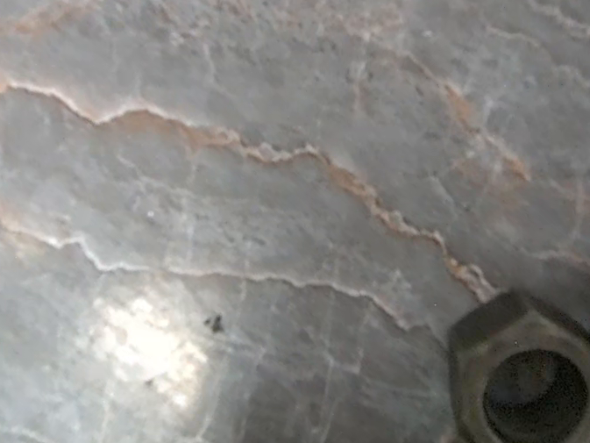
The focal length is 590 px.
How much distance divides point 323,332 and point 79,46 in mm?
56

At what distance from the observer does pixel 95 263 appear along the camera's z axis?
3.85 inches

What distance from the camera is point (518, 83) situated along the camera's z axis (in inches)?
3.36

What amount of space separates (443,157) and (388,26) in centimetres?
2.0

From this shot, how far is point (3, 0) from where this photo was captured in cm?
9.0

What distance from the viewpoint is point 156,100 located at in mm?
91

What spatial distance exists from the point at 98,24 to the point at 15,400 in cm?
6.0

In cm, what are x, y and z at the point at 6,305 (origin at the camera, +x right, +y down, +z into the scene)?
(-4.6, 1.2, 10.1)

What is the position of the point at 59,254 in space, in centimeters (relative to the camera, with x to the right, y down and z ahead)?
(-3.7, 0.4, 9.8)

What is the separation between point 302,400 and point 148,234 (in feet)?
0.115

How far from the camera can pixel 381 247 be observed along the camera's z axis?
93 mm

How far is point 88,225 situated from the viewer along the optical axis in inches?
3.79

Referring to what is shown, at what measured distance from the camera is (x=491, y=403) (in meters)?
0.092

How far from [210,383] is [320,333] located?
20 mm

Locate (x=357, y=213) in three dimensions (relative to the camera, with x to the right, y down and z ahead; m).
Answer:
(0.010, -0.002, 0.092)

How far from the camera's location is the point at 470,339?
0.283 ft

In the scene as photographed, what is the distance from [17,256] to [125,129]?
2.7 cm

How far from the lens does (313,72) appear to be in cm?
8.8
